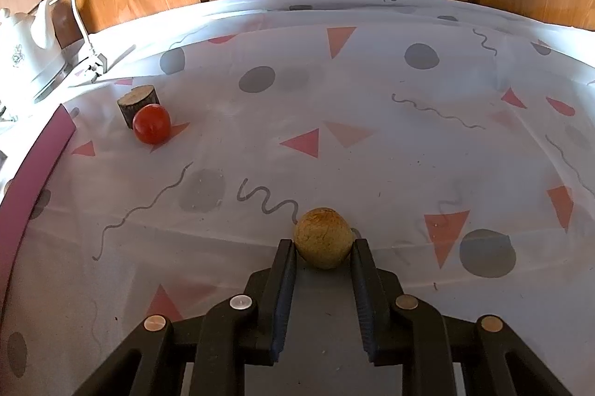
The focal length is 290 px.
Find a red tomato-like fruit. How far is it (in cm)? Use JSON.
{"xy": [151, 123], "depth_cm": 17.0}
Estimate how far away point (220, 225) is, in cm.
13.5
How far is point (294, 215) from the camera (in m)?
0.138
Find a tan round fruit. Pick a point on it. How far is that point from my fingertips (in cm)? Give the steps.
Where the fingertips would meet: pixel (325, 250), depth ~ 12.9 cm
Tan round fruit: pixel (324, 238), depth ~ 11.1 cm
Forward = object depth - fingertip depth = 11.1 - 12.9 = -1.8 cm
Right of the fingertips ~ 0.0 cm
Down from the fingertips ~ -1.0 cm
Straight-line distance = sqrt(forward**2 + right**2 + down**2) = sqrt((-1.8)**2 + 0.0**2 + (-1.0)**2) = 2.1 cm
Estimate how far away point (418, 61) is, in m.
0.219
